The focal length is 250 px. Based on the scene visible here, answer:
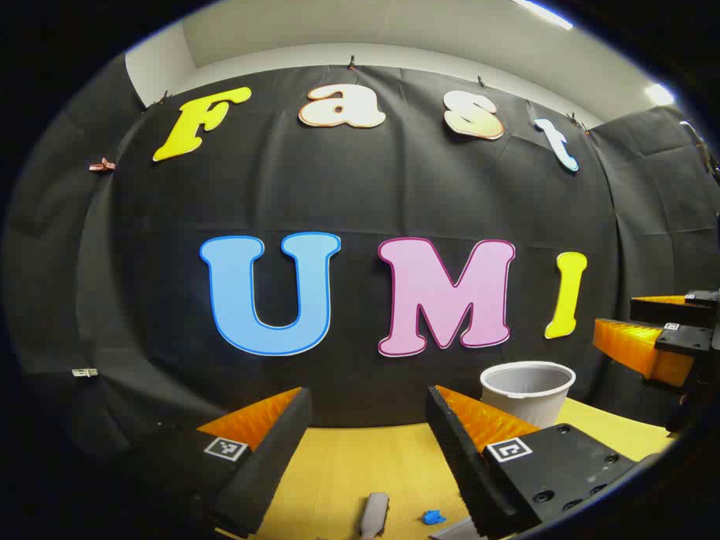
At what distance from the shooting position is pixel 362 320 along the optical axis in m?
0.513

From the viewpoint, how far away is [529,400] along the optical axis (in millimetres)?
310

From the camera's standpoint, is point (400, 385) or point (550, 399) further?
point (400, 385)

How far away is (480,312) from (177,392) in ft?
2.720

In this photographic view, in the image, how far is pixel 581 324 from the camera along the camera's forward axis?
1.834 ft

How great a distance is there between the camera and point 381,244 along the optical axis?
0.512 m

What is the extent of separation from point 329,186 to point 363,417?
2.036 feet

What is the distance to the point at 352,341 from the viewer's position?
20.22 inches

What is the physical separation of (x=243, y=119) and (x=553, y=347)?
3.785 ft

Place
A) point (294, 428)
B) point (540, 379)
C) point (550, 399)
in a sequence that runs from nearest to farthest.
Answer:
point (294, 428)
point (550, 399)
point (540, 379)

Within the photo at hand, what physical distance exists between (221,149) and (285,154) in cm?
18.1

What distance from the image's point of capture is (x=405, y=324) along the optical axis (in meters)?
0.516

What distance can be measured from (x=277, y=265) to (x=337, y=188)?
0.735 feet

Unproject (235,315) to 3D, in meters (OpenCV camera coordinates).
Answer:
(-0.268, 0.109, 0.483)

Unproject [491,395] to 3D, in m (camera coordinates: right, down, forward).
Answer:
(0.252, 0.274, 0.378)

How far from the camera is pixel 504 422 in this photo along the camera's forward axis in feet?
0.248

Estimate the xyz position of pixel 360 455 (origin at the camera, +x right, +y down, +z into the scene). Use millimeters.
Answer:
(-4, 481, 423)

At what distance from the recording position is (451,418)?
0.293 ft

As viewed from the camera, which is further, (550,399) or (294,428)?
(550,399)

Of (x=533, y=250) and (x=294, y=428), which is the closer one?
(x=294, y=428)

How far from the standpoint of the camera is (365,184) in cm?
51.2

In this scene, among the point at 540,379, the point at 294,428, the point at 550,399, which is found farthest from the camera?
the point at 540,379

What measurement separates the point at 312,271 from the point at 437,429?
429 millimetres
